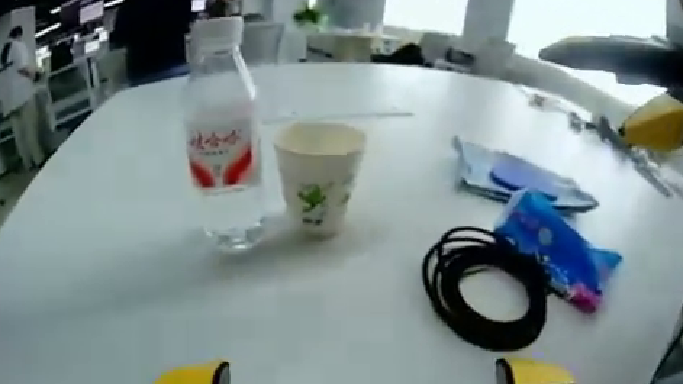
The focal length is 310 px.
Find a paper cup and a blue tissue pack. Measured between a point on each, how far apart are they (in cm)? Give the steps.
Paper cup: pixel (328, 184), depth ~ 22.9 cm
Blue tissue pack: pixel (579, 267), depth ~ 23.6 cm
Offset across the image ~ 24.5 cm
Depth offset = 23.6 - 22.9 = 0.7 cm
Distance = sqrt(offset across the image**2 + depth offset**2) = sqrt(24.5**2 + 0.7**2) = 24.5 cm
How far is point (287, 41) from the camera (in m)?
3.014
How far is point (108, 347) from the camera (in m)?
0.155
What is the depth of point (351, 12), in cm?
404.5
